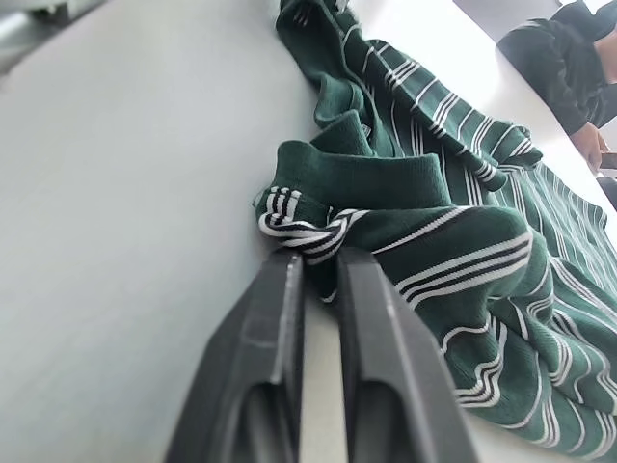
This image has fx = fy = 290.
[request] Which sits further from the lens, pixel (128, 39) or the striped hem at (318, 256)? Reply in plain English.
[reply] That would be pixel (128, 39).
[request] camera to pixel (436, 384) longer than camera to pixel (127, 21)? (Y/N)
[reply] N
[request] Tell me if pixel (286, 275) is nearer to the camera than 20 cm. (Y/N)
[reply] Y
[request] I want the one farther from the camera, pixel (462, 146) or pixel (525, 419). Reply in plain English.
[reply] Pixel (462, 146) is more distant.
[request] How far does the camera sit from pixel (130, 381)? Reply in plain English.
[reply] Maybe 7.2 cm.
